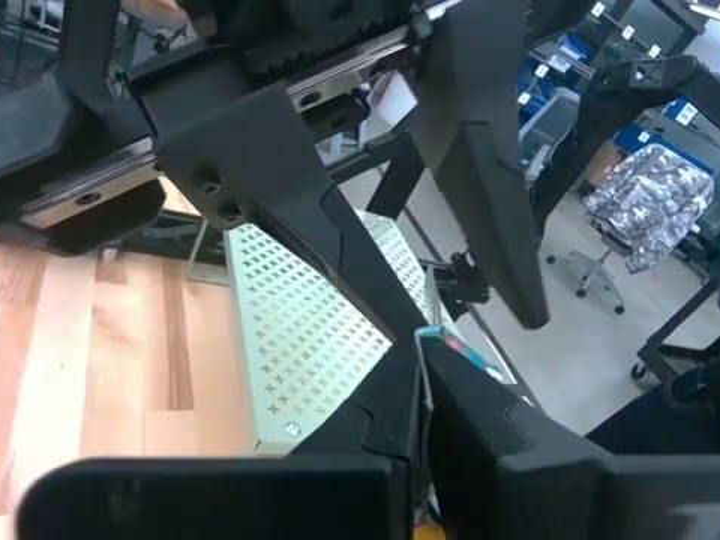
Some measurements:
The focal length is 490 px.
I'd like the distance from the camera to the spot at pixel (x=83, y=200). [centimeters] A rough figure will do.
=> I'd estimate 13 centimeters.
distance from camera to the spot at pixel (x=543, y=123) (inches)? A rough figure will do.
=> Maybe 129 inches.
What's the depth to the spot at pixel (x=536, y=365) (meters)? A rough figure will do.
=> Its depth is about 2.38 meters.
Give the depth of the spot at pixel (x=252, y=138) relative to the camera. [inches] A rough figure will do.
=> 4 inches or so.
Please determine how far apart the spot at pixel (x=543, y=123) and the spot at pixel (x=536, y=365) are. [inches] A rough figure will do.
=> Estimated: 70 inches.
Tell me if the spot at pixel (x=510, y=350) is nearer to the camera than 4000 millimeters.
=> yes
